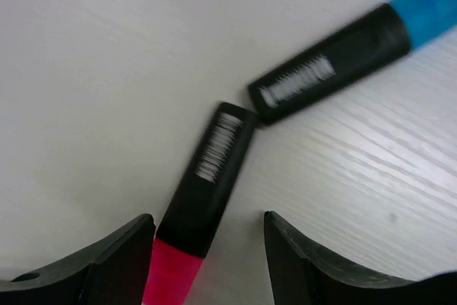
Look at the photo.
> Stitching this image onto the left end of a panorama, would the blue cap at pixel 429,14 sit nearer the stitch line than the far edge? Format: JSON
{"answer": "yes"}
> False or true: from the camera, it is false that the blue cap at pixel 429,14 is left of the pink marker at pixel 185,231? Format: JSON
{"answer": "true"}
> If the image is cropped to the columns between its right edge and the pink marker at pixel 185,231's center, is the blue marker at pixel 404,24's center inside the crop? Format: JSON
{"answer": "yes"}
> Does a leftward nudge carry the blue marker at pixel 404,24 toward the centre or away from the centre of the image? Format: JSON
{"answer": "toward the centre"}
